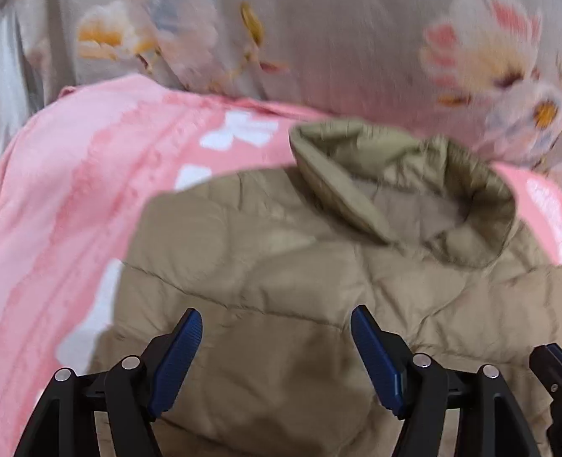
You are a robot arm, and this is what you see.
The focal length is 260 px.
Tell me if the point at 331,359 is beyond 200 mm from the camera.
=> No.
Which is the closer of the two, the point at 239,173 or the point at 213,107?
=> the point at 239,173
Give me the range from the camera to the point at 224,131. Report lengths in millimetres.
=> The depth is 331 mm.
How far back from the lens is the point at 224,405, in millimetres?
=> The point at 224,405 sits about 118 mm away.
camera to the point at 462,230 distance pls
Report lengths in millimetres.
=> Roughly 208 mm.
